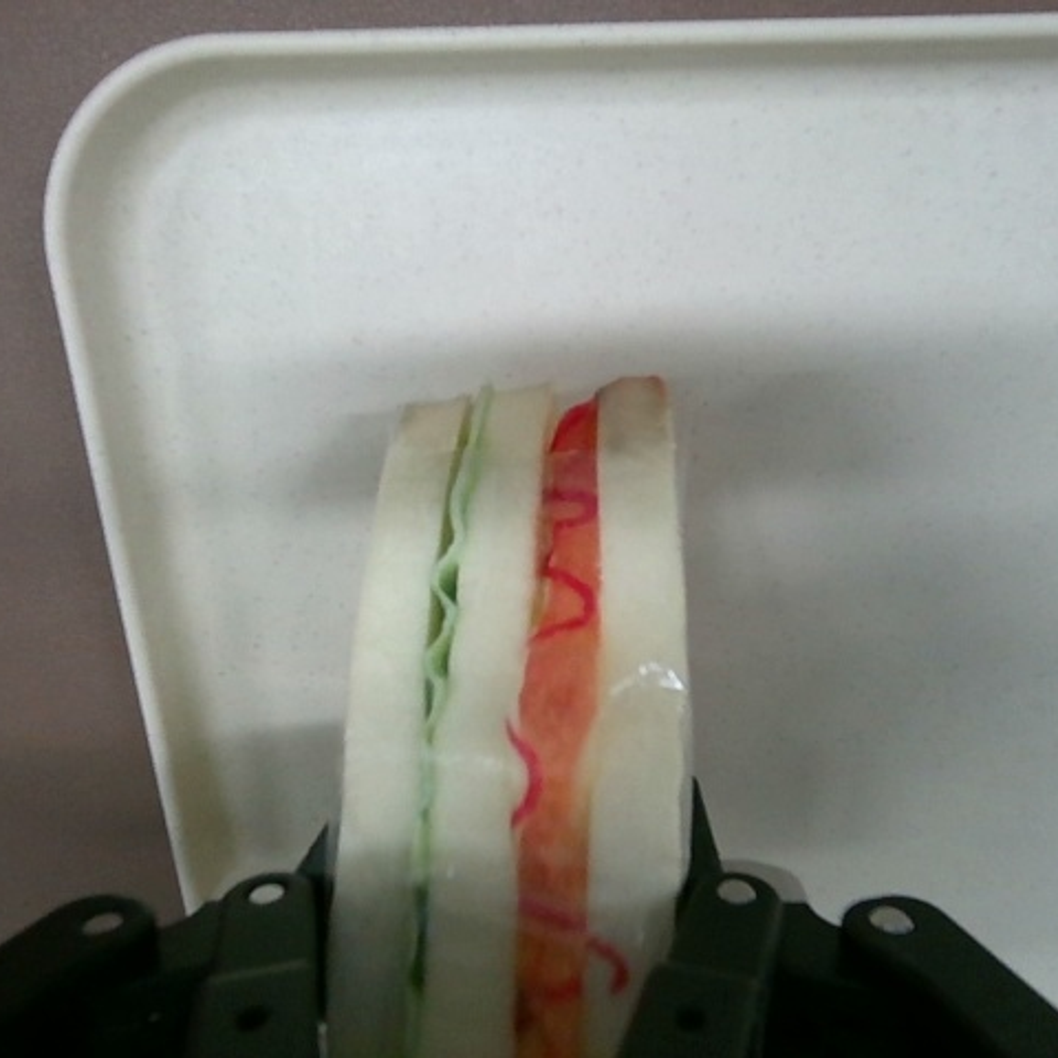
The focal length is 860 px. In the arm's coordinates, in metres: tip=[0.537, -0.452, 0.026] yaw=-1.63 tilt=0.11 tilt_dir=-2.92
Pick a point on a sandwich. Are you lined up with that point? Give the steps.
Sandwich: at (510, 706)
Going straight down, the gripper lands at: (535, 748)
Error right in the image ≈ -0.001 m
Error up in the image ≈ 0.043 m
Image right, in the arm's axes = (cos(yaw), sin(yaw)) = (cos(-1.63), sin(-1.63)) = (-0.059, -0.998)
Image up, in the arm's axes = (-sin(yaw), cos(yaw)) = (0.998, -0.059)
Move = error right × image right + error up × image up = -0.001 × (-0.059, -0.998) + 0.043 × (0.998, -0.059) = (0.043, -0.002) m
New position = tip + move = (0.537, -0.452) + (0.043, -0.002) = (0.580, -0.454) m
Distance to move = √(0.043² + (-0.002)²) = 0.043 m
Lined up (within 0.02 m)? 0.043 ≥ 0.02, so no
